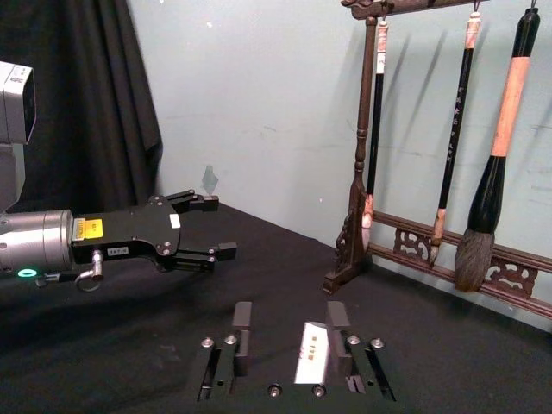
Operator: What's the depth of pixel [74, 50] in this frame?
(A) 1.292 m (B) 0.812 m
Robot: (B) 0.812 m
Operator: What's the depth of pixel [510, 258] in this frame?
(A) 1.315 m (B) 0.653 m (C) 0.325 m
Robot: (C) 0.325 m
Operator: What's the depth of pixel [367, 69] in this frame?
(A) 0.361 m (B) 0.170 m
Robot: (A) 0.361 m
